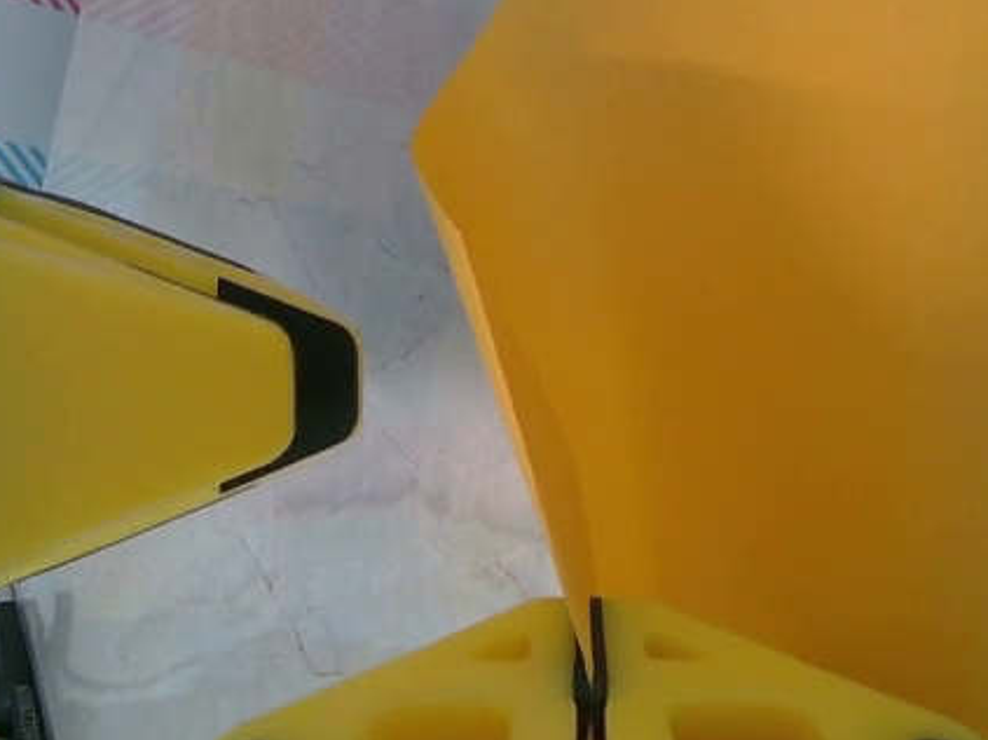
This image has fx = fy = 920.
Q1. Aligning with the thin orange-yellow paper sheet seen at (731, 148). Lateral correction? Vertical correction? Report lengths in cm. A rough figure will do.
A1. right 2 centimetres and up 4 centimetres

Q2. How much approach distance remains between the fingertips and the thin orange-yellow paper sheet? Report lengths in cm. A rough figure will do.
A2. 5 centimetres

